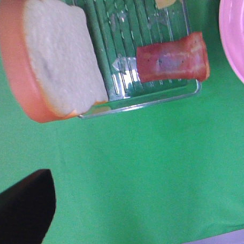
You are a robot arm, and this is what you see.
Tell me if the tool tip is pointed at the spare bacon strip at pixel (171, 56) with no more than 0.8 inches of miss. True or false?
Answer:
False
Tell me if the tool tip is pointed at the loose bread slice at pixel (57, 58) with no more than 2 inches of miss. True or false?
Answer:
False
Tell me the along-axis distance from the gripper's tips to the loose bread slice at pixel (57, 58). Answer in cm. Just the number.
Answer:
11
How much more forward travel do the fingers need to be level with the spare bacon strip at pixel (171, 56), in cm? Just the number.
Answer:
20
